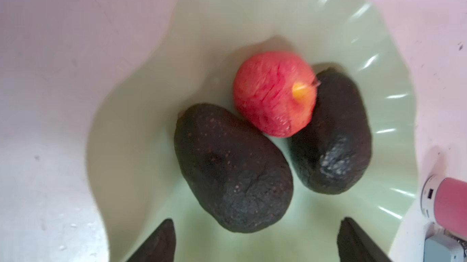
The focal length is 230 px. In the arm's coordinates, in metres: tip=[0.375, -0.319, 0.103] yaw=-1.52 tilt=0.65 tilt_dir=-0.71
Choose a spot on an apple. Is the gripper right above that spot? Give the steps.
Apple: pixel (274, 94)
Going straight down, the gripper lands at: (225, 205)
Error right in the image ≈ 0.035 m
Error up in the image ≈ 0.056 m
Image right, in the arm's axes = (cos(yaw), sin(yaw)) = (cos(-1.52), sin(-1.52)) = (0.051, -0.999)
Image up, in the arm's axes = (-sin(yaw), cos(yaw)) = (0.999, 0.051)
Move = error right × image right + error up × image up = 0.035 × (0.051, -0.999) + 0.056 × (0.999, 0.051) = (0.058, -0.032) m
Goal = tip + move = (0.375, -0.319) + (0.058, -0.032) = (0.433, -0.351) m
Length of the move = √(0.058² + (-0.032)²) = 0.066 m
Lined up (within 0.02 m)? 0.066 ≥ 0.02, so no
